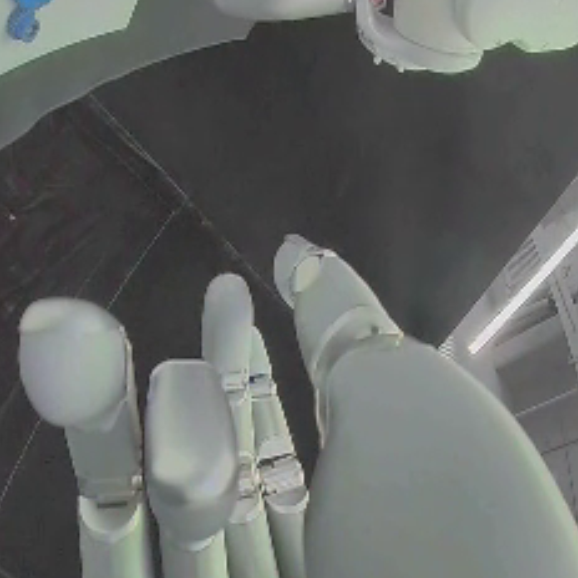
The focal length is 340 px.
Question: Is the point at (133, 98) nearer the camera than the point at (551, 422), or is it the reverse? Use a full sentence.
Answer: Between the point at (133, 98) and the point at (551, 422), the lens is nearest to the point at (133, 98).

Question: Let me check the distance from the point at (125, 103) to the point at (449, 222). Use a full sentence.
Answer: The real-world distance between the point at (125, 103) and the point at (449, 222) is approximately 982 millimeters.

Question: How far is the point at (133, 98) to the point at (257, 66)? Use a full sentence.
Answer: Taking depth into account, the point at (133, 98) and the point at (257, 66) are 307 millimeters apart.

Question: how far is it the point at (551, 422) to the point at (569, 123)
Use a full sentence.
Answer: The 3D distance between the point at (551, 422) and the point at (569, 123) comes to 1897 millimeters.

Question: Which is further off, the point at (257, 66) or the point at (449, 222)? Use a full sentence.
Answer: Comparing the point at (257, 66) with the point at (449, 222), the object at greater depth is the point at (449, 222).

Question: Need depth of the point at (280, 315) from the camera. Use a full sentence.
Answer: Along the camera's viewing axis, the point at (280, 315) is 1103 millimeters out.

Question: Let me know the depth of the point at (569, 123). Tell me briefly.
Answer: The depth of the point at (569, 123) is 887 millimeters.

